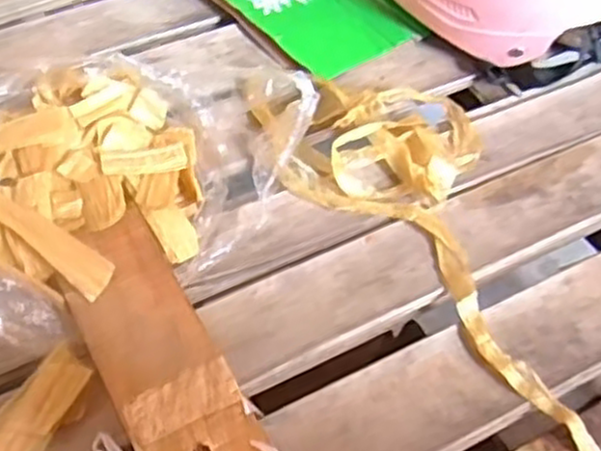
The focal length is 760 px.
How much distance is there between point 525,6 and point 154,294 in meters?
0.333

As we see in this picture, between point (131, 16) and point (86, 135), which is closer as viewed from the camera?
point (86, 135)

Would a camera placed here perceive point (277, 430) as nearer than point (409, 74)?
Yes

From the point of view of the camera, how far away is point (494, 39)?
0.561 m

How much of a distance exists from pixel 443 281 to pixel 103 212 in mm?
204

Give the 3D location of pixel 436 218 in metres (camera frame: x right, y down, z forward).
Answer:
(0.085, -0.006, 0.488)

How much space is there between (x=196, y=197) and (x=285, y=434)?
15.9 cm

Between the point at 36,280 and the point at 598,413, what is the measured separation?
0.315 metres

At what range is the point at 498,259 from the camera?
474 millimetres

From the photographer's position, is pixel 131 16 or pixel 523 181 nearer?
pixel 523 181

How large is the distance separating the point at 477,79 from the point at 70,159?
12.23 inches

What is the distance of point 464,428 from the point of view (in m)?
0.408

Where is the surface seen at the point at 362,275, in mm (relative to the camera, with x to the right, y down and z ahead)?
(36, 29, 462)

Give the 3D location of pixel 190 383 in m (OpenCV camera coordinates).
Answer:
(-0.041, 0.058, 0.284)

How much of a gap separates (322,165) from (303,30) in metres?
0.133

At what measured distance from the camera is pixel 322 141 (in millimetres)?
519

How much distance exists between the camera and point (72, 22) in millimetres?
580

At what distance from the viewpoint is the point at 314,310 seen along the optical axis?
445 mm

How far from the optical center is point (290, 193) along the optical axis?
49.1 centimetres

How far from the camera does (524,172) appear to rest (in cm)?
52.4

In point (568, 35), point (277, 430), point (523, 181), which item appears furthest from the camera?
point (568, 35)

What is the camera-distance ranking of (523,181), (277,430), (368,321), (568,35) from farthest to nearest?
1. (568,35)
2. (523,181)
3. (368,321)
4. (277,430)

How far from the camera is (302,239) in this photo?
475 mm
